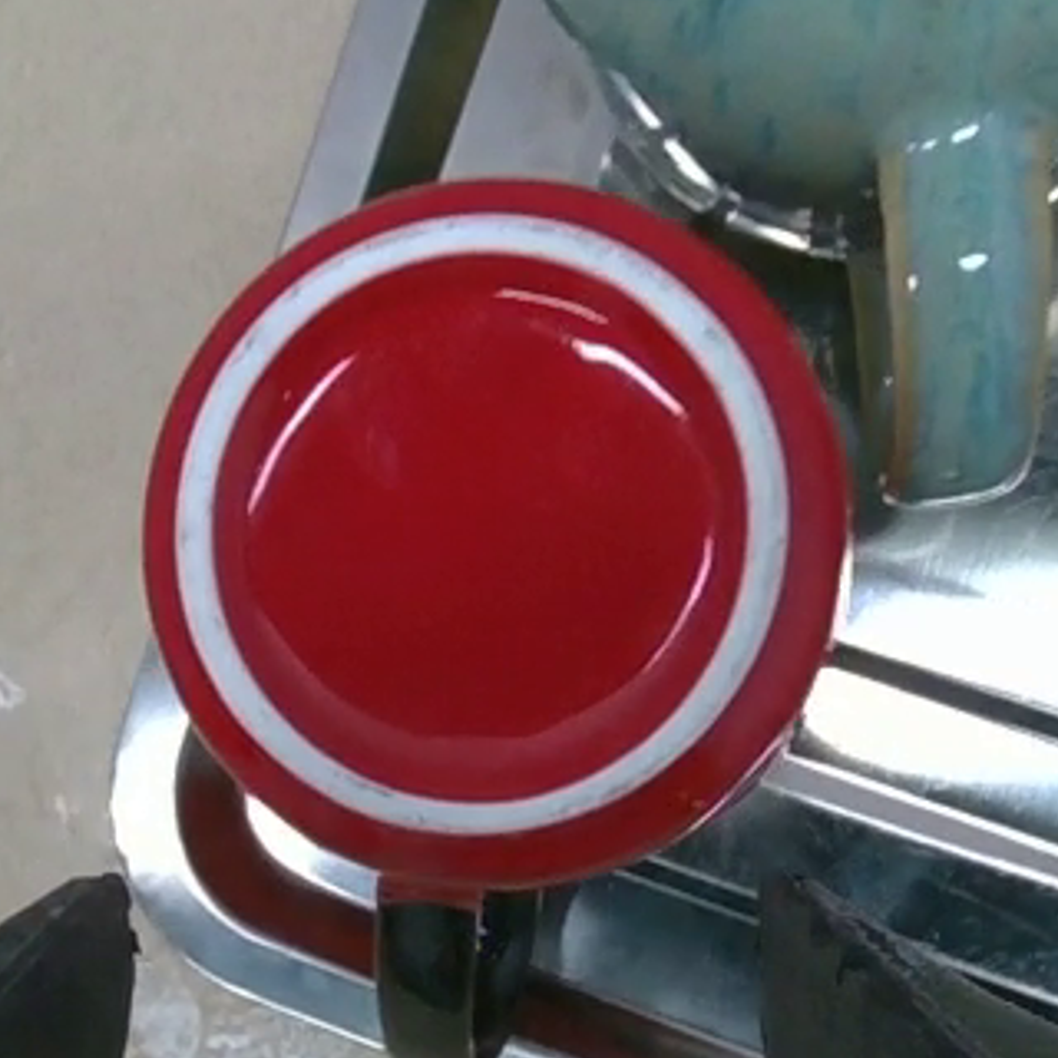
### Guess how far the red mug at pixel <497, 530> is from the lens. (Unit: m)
0.159 metres

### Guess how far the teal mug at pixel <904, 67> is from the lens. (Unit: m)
0.162 metres

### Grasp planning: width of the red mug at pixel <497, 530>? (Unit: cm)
7.9 centimetres

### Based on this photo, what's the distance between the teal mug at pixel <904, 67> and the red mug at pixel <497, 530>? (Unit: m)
0.071 metres

